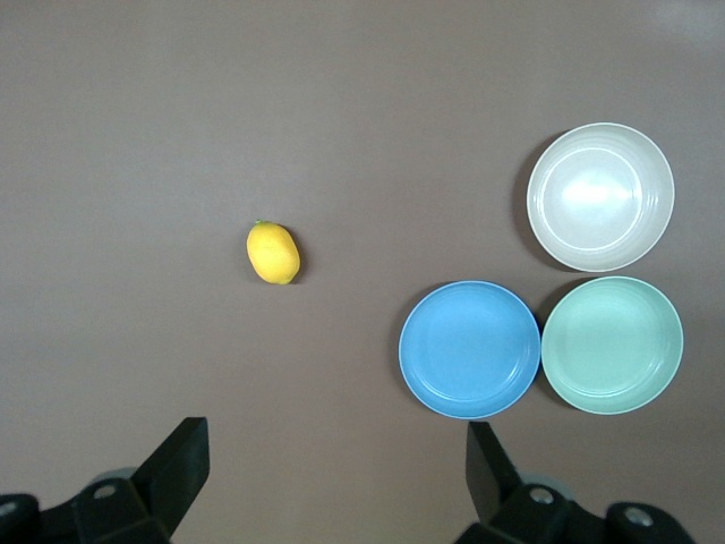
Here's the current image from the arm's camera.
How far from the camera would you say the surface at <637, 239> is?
60.1 cm
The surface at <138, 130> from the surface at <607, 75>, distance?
65.0 cm
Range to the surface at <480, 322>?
62.3 cm
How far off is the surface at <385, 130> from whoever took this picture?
60.4 cm
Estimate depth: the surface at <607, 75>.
59.1 cm
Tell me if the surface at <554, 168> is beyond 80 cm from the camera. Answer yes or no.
no
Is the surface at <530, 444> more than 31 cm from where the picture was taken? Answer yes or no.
yes
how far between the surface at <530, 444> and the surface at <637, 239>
33.1 cm
